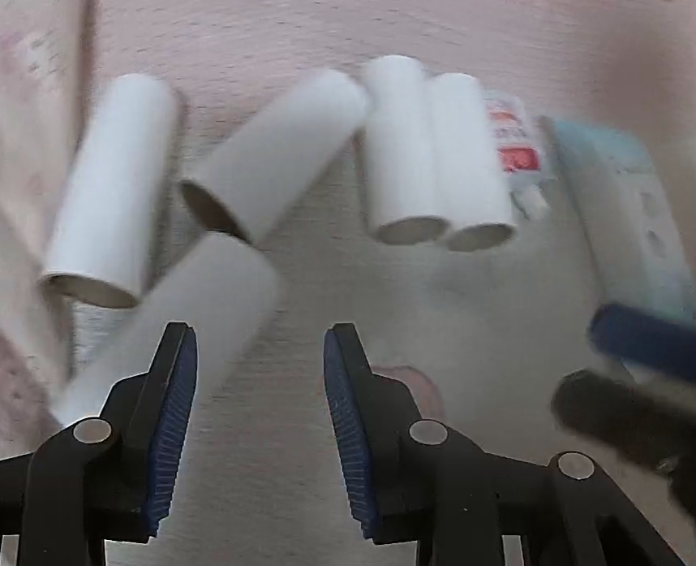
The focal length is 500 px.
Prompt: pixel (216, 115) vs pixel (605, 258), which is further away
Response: Pixel (605, 258)

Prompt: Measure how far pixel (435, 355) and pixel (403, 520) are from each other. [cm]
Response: 18.2 centimeters

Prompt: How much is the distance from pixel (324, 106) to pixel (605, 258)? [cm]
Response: 21.8 centimeters

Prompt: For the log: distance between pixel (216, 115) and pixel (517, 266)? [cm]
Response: 19.6 centimeters

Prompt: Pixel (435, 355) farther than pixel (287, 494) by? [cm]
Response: 5.0 centimeters

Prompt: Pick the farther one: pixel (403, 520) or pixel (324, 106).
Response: Pixel (324, 106)

